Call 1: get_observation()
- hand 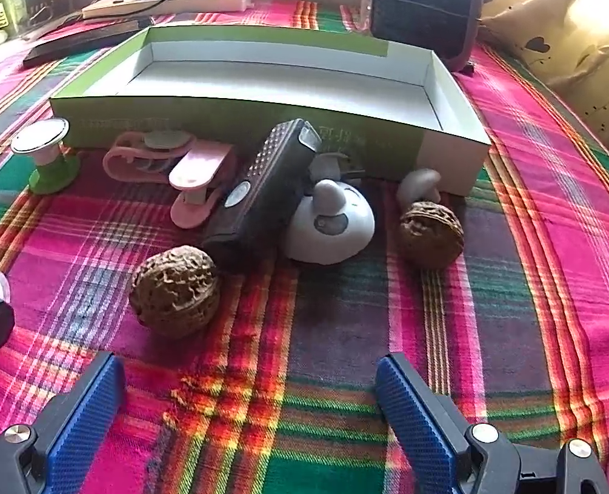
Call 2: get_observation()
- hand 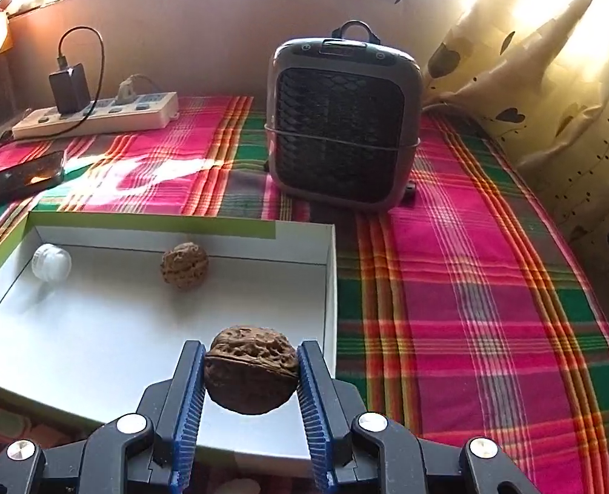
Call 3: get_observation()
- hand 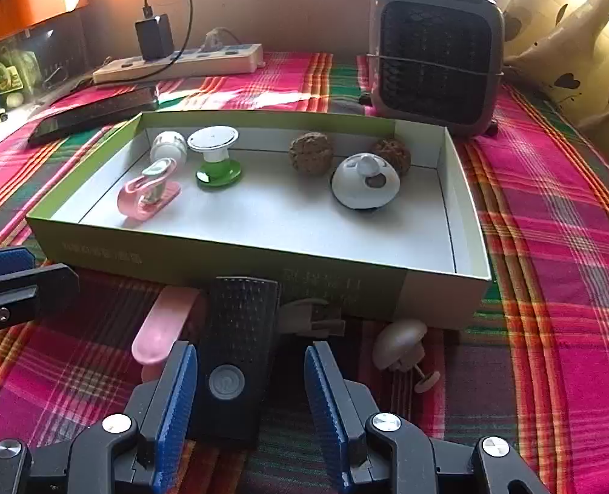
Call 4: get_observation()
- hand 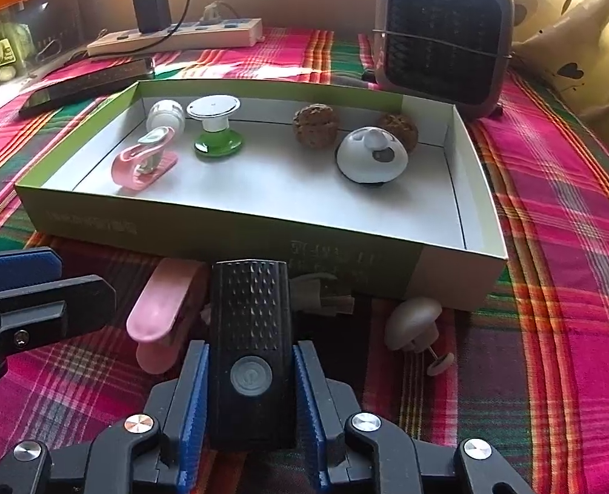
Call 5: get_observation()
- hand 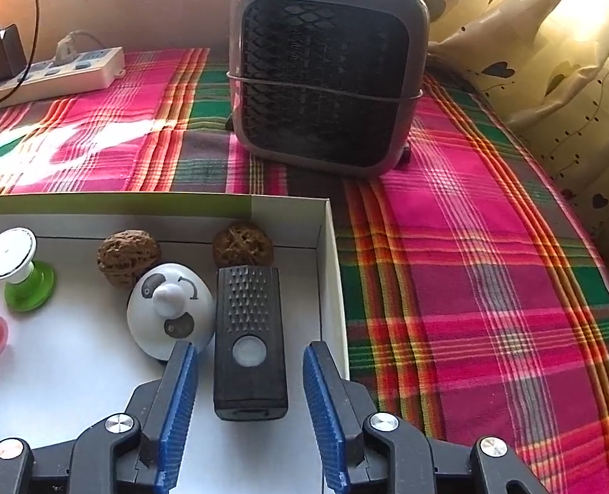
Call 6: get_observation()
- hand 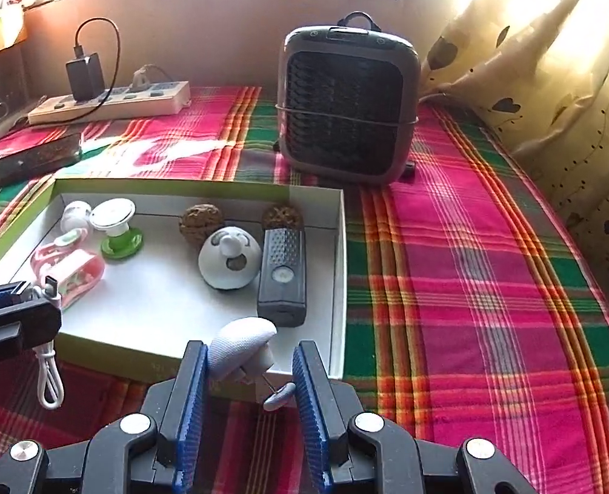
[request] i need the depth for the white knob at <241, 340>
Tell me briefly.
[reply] Depth: 108 millimetres.
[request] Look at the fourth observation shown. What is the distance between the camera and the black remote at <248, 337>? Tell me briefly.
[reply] Looks like 114 millimetres.
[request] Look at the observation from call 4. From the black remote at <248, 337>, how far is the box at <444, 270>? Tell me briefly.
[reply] About 80 millimetres.
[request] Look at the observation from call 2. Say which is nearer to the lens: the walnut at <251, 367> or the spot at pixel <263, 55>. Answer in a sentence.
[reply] The nearer one is the walnut at <251, 367>.
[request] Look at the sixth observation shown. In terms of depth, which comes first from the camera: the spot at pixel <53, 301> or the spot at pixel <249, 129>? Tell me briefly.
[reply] Looks like the spot at pixel <53, 301>.
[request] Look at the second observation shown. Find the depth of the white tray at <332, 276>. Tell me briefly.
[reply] 211 millimetres.
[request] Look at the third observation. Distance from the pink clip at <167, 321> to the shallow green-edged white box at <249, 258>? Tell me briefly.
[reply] ~43 millimetres
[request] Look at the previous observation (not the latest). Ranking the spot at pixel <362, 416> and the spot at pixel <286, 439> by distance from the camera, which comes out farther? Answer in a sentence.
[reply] That's the spot at pixel <286, 439>.
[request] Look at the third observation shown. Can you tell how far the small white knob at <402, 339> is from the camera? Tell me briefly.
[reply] 135 millimetres.
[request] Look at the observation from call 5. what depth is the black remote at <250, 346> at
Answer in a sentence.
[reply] The depth is 137 millimetres.
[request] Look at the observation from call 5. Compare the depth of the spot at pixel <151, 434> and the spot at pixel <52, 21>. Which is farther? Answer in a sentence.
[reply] That would be the spot at pixel <52, 21>.
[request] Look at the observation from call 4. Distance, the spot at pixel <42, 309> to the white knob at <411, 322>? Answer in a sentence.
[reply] I get 120 millimetres.
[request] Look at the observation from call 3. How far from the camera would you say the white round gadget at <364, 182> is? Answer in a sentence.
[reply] That's 219 millimetres.
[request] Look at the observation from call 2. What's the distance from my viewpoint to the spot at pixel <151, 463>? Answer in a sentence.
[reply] I'd say 65 millimetres.
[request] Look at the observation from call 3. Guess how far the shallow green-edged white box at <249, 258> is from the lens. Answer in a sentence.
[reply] The shallow green-edged white box at <249, 258> sits about 154 millimetres away.
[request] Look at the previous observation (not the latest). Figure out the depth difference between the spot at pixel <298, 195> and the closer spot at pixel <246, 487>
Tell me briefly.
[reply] Approximately 114 millimetres.
